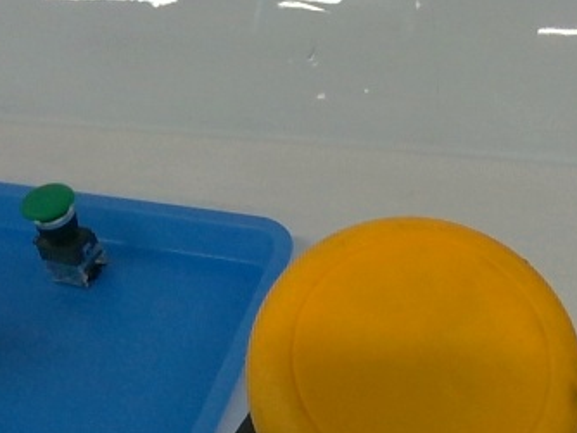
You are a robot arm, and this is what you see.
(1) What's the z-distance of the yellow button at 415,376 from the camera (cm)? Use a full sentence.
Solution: Relative to the camera, the yellow button at 415,376 sits at a depth of 7.0 centimeters.
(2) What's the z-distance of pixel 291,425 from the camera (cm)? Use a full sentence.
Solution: Relative to the camera, pixel 291,425 sits at a depth of 6.9 centimeters.
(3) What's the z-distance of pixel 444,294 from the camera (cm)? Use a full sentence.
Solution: Relative to the camera, pixel 444,294 sits at a depth of 7.5 centimeters.
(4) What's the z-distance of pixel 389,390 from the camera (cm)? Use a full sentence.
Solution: Relative to the camera, pixel 389,390 sits at a depth of 7.0 centimeters.
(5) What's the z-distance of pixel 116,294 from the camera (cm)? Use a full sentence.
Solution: Relative to the camera, pixel 116,294 sits at a depth of 52.0 centimeters.
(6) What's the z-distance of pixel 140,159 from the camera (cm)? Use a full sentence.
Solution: Relative to the camera, pixel 140,159 sits at a depth of 65.6 centimeters.
